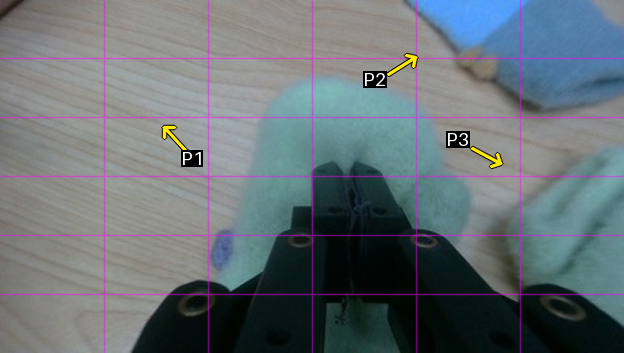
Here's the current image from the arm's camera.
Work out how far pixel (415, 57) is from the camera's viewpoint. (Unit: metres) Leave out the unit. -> 0.158
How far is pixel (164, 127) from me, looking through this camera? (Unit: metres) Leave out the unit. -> 0.144
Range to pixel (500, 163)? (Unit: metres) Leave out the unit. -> 0.128
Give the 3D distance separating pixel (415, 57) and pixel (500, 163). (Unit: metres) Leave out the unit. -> 0.067
